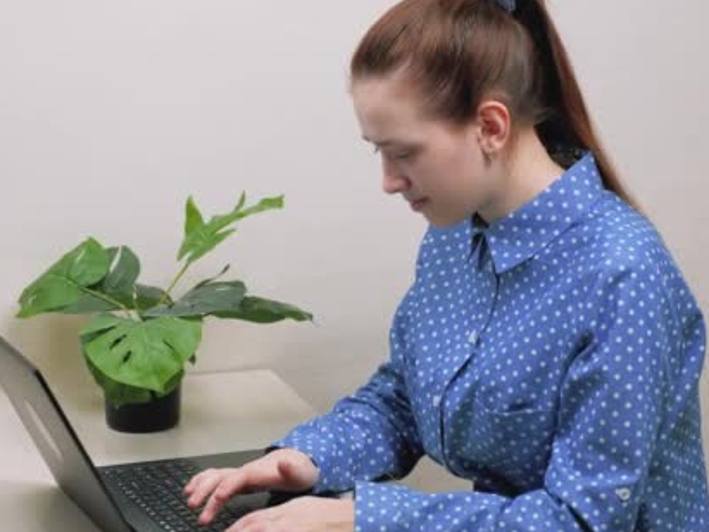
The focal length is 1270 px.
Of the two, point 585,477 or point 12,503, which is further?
point 12,503

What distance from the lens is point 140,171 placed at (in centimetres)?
190

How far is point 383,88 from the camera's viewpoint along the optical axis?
50.6 inches

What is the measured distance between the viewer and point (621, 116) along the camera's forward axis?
2223 mm

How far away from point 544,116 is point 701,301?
3.64 feet

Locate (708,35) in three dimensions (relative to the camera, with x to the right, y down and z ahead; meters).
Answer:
(0.63, -0.41, 2.26)

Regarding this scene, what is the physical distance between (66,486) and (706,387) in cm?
138

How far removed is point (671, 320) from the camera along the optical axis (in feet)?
4.06

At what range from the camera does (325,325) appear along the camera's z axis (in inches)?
82.3

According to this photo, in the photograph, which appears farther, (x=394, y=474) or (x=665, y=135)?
(x=665, y=135)

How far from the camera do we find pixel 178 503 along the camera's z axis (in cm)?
145

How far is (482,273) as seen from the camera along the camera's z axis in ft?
4.71

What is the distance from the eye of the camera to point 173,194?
193 cm

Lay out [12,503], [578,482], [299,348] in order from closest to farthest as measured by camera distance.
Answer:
[578,482] < [12,503] < [299,348]

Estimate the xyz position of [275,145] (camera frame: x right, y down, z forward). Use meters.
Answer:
(-0.12, -0.19, 1.97)

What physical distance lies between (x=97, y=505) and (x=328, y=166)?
84cm

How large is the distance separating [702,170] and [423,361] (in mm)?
1063

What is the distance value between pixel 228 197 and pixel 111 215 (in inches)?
7.1

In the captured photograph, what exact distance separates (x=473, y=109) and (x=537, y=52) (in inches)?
4.7

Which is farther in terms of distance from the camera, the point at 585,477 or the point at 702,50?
the point at 702,50

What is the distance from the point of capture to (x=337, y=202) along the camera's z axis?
6.69 feet

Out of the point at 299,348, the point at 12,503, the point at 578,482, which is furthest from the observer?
the point at 299,348

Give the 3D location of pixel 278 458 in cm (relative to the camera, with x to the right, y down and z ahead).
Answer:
(-8, 21, 141)
